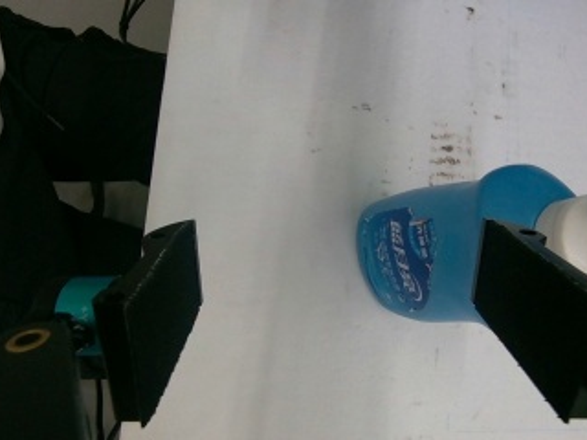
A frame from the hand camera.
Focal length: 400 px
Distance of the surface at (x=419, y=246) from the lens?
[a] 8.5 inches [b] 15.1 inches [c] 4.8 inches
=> [a]
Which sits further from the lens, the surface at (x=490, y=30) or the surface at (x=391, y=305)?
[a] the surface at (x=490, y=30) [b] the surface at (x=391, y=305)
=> [a]
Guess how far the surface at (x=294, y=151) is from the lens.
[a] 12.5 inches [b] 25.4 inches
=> [a]
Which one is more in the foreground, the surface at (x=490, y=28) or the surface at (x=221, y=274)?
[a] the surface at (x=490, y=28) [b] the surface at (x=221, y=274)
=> [b]
